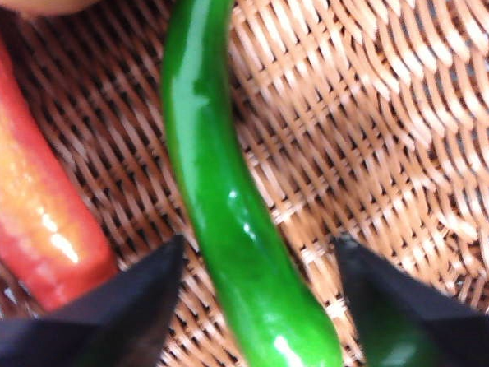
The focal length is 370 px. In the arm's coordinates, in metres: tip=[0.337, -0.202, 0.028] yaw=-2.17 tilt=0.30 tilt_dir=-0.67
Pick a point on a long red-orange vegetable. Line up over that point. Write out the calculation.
Long red-orange vegetable: at (33, 202)
Going straight down, the gripper lands at: (260, 245)
Offset right in the image ≈ -0.064 m
Offset up in the image ≈ 0.021 m
Image right, in the arm's axes = (cos(yaw), sin(yaw)) = (cos(-2.17), sin(-2.17)) = (-0.564, -0.826)
Image up, in the arm's axes = (-sin(yaw), cos(yaw)) = (0.826, -0.564)
Move = offset right * image right + offset up * image up = -0.064 * (-0.564, -0.826) + 0.021 * (0.826, -0.564) = (0.053, 0.041) m
Target = tip + move = (0.337, -0.202) + (0.053, 0.041) = (0.390, -0.161) m
Length of the move = sqrt(0.053^2 + 0.041^2) = 0.067 m
Lined up to begin with (within 0.02 m)? 0.067 >= 0.02, so no
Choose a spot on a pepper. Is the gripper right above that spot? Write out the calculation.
Pepper: at (218, 177)
Going straight down, the gripper lands at: (260, 245)
Offset right in the image ≈ -0.013 m
Offset up in the image ≈ 0.026 m
Image right, in the arm's axes = (cos(yaw), sin(yaw)) = (cos(-2.17), sin(-2.17)) = (-0.564, -0.826)
Image up, in the arm's axes = (-sin(yaw), cos(yaw)) = (0.826, -0.564)
Move = offset right * image right + offset up * image up = -0.013 * (-0.564, -0.826) + 0.026 * (0.826, -0.564) = (0.029, -0.004) m
Target = tip + move = (0.337, -0.202) + (0.029, -0.004) = (0.366, -0.206) m
Length of the move = sqrt(0.029^2 + (-0.004)^2) = 0.029 m
Lined up (within 0.02 m)? 0.029 >= 0.02, so no
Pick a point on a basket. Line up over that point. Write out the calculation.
Basket: at (386, 121)
Going straight down, the gripper lands at: (260, 245)
Offset right in the image ≈ 0.045 m
Offset up in the image ≈ 0.044 m
Image right, in the arm's axes = (cos(yaw), sin(yaw)) = (cos(-2.17), sin(-2.17)) = (-0.564, -0.826)
Image up, in the arm's axes = (-sin(yaw), cos(yaw)) = (0.826, -0.564)
Move = offset right * image right + offset up * image up = 0.045 * (-0.564, -0.826) + 0.044 * (0.826, -0.564) = (0.011, -0.062) m
Target = tip + move = (0.337, -0.202) + (0.011, -0.062) = (0.348, -0.264) m
Length of the move = sqrt(0.011^2 + (-0.062)^2) = 0.063 m
Lined up to begin with (within 0.02 m)? 0.063 >= 0.02, so no
